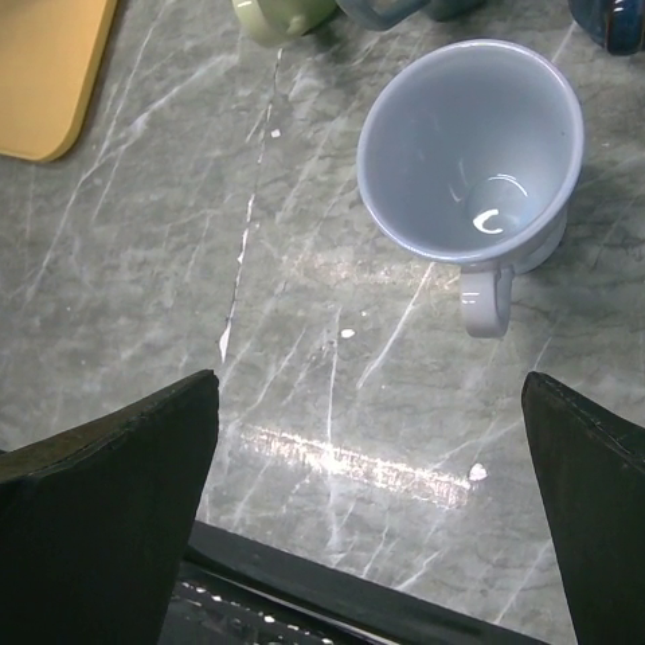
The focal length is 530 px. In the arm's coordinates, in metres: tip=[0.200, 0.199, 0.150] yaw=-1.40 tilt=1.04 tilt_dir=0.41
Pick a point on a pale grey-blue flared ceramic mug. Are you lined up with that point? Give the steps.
Pale grey-blue flared ceramic mug: at (473, 141)
Spot straight below the gripper: (484, 385)
Gap right in the image: about 0.010 m, ignoring height (the point only appears left of the landing spot because of the viewpoint)
Gap up in the image: about 0.111 m
Image right, in the arm's axes = (cos(yaw), sin(yaw)) = (cos(-1.40), sin(-1.40)) = (0.170, -0.985)
Image up, in the arm's axes = (-sin(yaw), cos(yaw)) = (0.985, 0.170)
Move = gap right * image right + gap up * image up = 0.010 * (0.170, -0.985) + 0.111 * (0.985, 0.170) = (0.111, 0.009) m
New position = tip + move = (0.200, 0.199) + (0.111, 0.009) = (0.311, 0.208) m
Distance to move = sqrt(0.111^2 + 0.009^2) = 0.111 m
Lined up (within 0.02 m)? 0.111 >= 0.02, so no
